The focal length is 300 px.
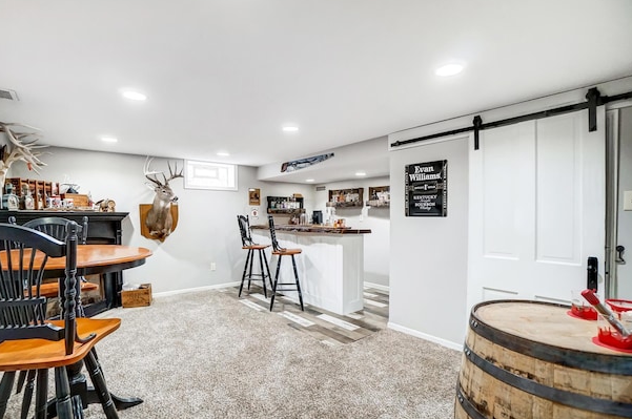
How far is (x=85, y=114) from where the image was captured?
275cm

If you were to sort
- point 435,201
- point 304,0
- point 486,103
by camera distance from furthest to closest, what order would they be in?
point 435,201 > point 486,103 > point 304,0

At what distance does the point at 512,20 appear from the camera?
56.6 inches

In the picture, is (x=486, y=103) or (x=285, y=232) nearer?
(x=486, y=103)

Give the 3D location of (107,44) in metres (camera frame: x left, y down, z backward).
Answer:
(1.13, -0.89, -1.61)

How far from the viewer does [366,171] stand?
4915 millimetres

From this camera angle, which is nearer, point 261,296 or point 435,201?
point 435,201

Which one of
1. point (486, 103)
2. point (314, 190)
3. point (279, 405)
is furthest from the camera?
point (314, 190)

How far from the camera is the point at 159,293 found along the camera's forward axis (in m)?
4.74

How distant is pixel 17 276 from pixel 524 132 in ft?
10.8

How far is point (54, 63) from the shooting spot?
5.89 feet

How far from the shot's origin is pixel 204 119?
2928 mm

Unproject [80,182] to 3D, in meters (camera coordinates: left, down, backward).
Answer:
(3.30, -0.38, -4.15)

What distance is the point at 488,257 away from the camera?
2664mm

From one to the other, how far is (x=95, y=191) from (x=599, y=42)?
213 inches

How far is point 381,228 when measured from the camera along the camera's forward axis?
18.5 ft

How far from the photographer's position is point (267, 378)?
7.74 feet

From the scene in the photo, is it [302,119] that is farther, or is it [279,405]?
[302,119]

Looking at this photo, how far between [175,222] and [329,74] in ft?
12.8

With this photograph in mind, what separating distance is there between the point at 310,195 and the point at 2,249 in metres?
5.16

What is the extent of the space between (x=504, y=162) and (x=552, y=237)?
0.69 metres

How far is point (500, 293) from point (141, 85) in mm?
3269

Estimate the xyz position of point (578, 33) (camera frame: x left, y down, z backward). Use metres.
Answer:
(-1.33, -0.89, -1.55)
